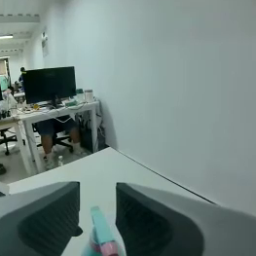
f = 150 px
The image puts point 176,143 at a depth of 1.26 m.
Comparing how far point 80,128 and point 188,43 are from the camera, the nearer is point 188,43.
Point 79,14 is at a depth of 1.62 m.
